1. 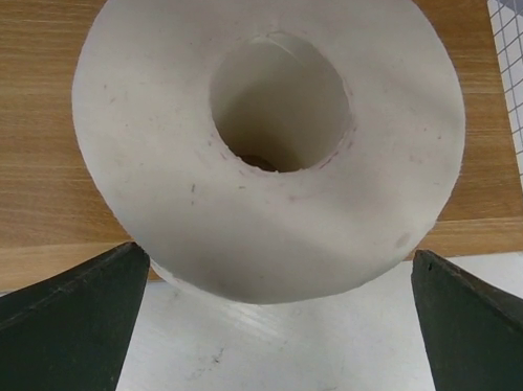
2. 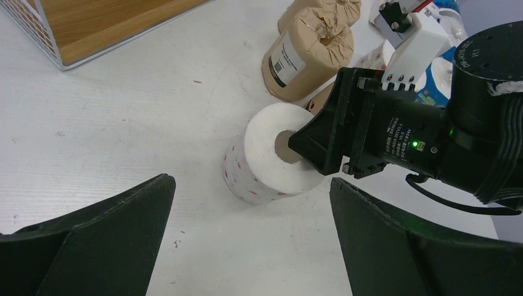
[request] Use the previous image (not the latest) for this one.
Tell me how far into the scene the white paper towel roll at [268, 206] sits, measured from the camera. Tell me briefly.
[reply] The depth is 4.5 inches.
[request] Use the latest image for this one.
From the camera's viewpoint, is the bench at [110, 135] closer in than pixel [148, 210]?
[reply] Nope
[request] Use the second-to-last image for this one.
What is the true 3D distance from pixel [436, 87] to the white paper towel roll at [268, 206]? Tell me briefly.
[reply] They're about 2.3 inches apart.
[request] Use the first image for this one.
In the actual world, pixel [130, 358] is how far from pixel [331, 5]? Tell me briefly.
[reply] They're about 7.2 inches apart.
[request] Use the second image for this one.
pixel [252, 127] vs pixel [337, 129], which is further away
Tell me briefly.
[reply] The more distant is pixel [252, 127].
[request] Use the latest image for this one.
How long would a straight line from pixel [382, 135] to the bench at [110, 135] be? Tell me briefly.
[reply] roughly 12.4 inches
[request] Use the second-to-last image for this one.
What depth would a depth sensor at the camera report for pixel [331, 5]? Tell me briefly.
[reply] Roughly 4.8 inches.
